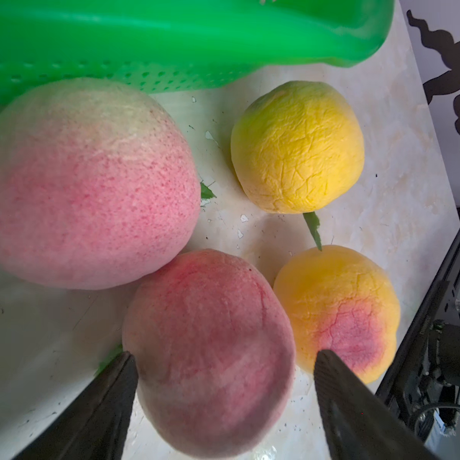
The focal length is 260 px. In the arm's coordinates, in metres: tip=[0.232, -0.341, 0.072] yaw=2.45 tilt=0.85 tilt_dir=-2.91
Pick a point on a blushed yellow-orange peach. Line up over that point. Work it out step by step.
Blushed yellow-orange peach: at (333, 289)
Going straight down, the gripper lands at: (222, 367)
Offset right in the picture ≈ 0.073 m
Offset up in the picture ≈ 0.024 m
Picture right, in the arm's axes = (cos(yaw), sin(yaw)) = (cos(2.45), sin(2.45)) = (-0.770, 0.638)
Picture up, in the arm's axes = (-sin(yaw), cos(yaw)) = (-0.638, -0.770)
Move = offset right × picture right + offset up × picture up = 0.073 × (-0.770, 0.638) + 0.024 × (-0.638, -0.770) = (-0.072, 0.028) m
Goal = tip + move = (0.232, -0.341) + (-0.072, 0.028) = (0.160, -0.313) m
Distance to move = √((-0.072)² + 0.028²) = 0.077 m
Already lined up (within 0.02 m)? 0.077 ≥ 0.02, so no
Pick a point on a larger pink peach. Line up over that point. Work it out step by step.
Larger pink peach: at (85, 186)
Going straight down, the gripper lands at: (222, 367)
Offset right in the picture ≈ -0.050 m
Offset up in the picture ≈ 0.054 m
Picture right, in the arm's axes = (cos(yaw), sin(yaw)) = (cos(2.45), sin(2.45)) = (-0.770, 0.638)
Picture up, in the arm's axes = (-sin(yaw), cos(yaw)) = (-0.638, -0.770)
Move = offset right × picture right + offset up × picture up = -0.050 × (-0.770, 0.638) + 0.054 × (-0.638, -0.770) = (0.004, -0.073) m
Goal = tip + move = (0.232, -0.341) + (0.004, -0.073) = (0.236, -0.414) m
Distance to move = √(0.004² + (-0.073)²) = 0.073 m
Already lined up (within 0.02 m)? 0.073 ≥ 0.02, so no
